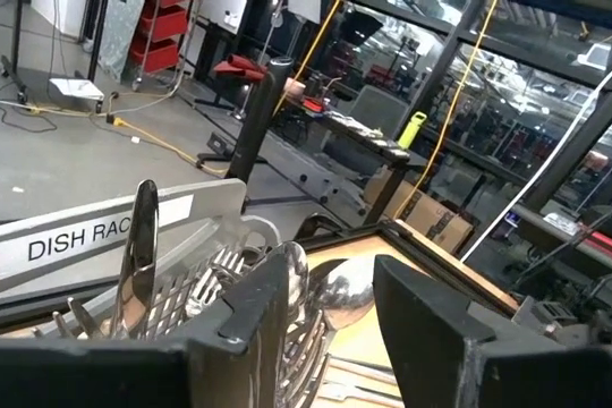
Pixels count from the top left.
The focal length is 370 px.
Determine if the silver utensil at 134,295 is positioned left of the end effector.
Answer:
yep
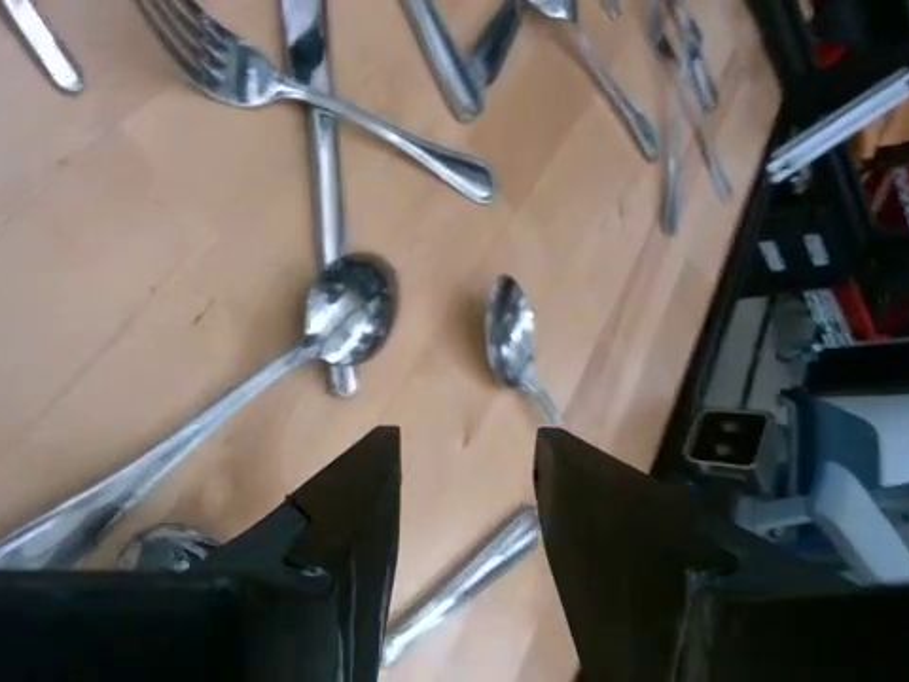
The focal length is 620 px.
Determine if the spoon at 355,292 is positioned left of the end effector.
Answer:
yep
